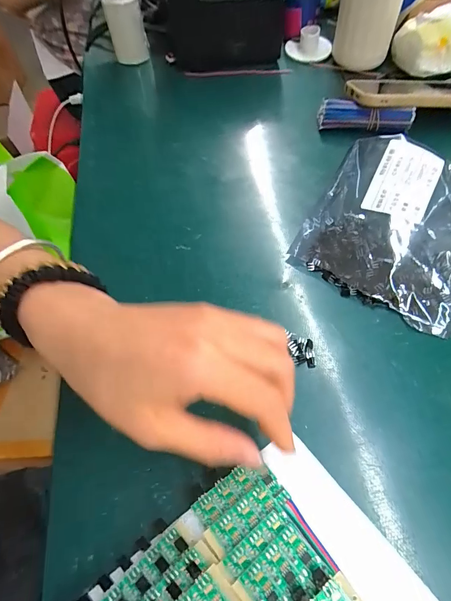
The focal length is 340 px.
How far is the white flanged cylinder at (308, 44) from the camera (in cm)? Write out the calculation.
Edges: (284, 46), (332, 46)
Real size: about 6.8 cm
Size in the image = 332 - 284 = 48 px
Depth = focal length * real size / size in the image = 340 * 6.8 / 48 = 48.2 cm
